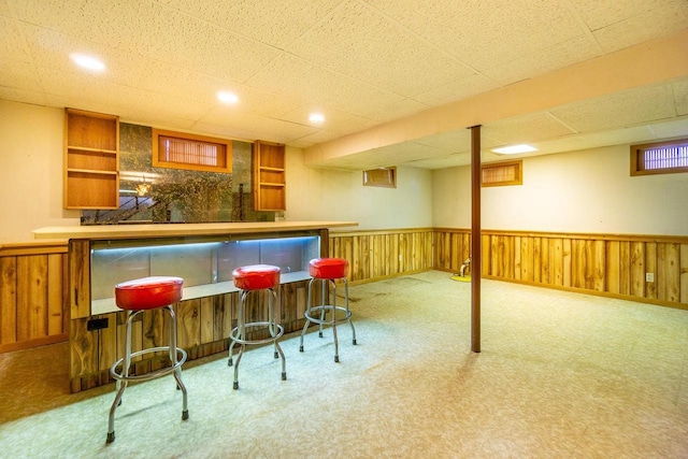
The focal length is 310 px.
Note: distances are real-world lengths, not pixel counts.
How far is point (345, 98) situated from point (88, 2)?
1.90 m

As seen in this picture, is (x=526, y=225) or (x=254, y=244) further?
(x=526, y=225)

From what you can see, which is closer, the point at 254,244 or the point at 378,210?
the point at 254,244

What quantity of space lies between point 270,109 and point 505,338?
3399 millimetres

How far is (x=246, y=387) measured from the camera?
228 centimetres

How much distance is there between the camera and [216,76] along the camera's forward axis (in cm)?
250

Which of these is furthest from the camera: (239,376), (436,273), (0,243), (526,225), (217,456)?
(436,273)

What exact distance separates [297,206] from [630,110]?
397 cm

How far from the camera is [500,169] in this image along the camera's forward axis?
232 inches

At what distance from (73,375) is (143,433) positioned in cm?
83

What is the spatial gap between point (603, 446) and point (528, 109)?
236cm

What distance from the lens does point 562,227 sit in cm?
511

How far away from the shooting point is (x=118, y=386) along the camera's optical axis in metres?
2.27

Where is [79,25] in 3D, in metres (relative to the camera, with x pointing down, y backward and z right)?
(-1.21, -1.83, -1.56)

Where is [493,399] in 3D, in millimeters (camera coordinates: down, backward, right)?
(1160, -2115, 1024)

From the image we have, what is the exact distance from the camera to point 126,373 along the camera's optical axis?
6.34 ft

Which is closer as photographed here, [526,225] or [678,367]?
[678,367]

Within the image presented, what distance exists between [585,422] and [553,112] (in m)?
2.30

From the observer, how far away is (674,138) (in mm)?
4043

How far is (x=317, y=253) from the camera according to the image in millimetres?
3582

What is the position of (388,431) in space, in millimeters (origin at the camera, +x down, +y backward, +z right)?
(1174, -1800, 259)

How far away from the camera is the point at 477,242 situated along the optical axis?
2.97 meters

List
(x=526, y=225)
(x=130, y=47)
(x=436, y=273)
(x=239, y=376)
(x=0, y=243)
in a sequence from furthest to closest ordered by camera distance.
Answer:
(x=436, y=273)
(x=526, y=225)
(x=0, y=243)
(x=239, y=376)
(x=130, y=47)
